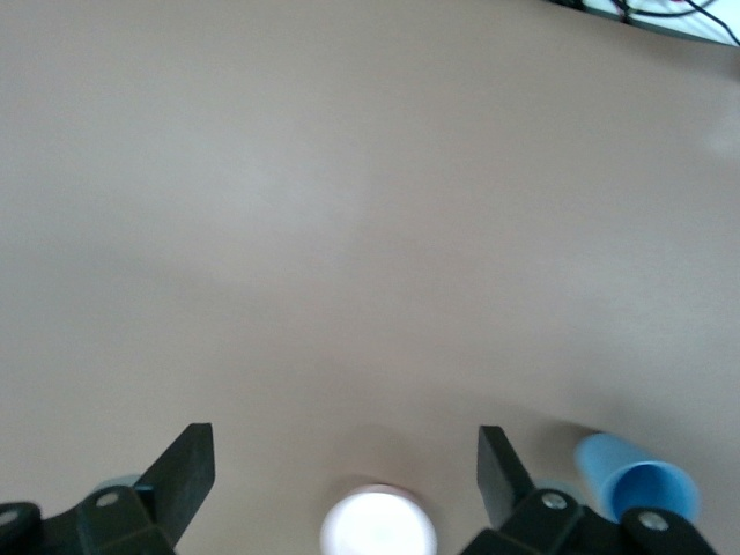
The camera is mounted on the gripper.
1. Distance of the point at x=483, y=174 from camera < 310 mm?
no
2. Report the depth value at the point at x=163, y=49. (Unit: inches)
I'd say 21.8 in.
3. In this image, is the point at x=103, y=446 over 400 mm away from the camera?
yes
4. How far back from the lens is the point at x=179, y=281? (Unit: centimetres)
56.6 cm, roughly.
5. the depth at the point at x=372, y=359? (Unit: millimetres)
Its depth is about 546 mm.
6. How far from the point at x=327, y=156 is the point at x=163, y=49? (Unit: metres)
0.250 m or so.
